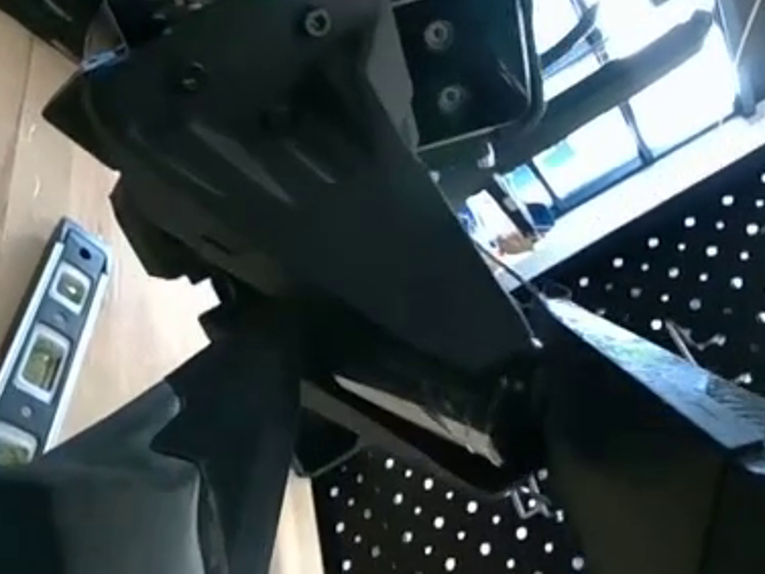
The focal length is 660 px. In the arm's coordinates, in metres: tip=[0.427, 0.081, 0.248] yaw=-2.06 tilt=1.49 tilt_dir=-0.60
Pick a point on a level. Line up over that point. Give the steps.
Level: pixel (35, 359)
Going straight down, the gripper lands: below the image
Error right in the image: about 0.022 m
Error up in the image: about 0.180 m
Image right, in the arm's axes = (cos(yaw), sin(yaw)) = (cos(-2.06), sin(-2.06)) = (-0.470, -0.883)
Image up, in the arm's axes = (-sin(yaw), cos(yaw)) = (0.883, -0.470)
Move = error right * image right + error up * image up = 0.022 * (-0.470, -0.883) + 0.180 * (0.883, -0.470) = (0.149, -0.104) m
New position = tip + move = (0.427, 0.081) + (0.149, -0.104) = (0.576, -0.023) m
Length of the move = sqrt(0.149^2 + (-0.104)^2) = 0.182 m
Lined up already (within 0.02 m)? 0.182 >= 0.02, so no
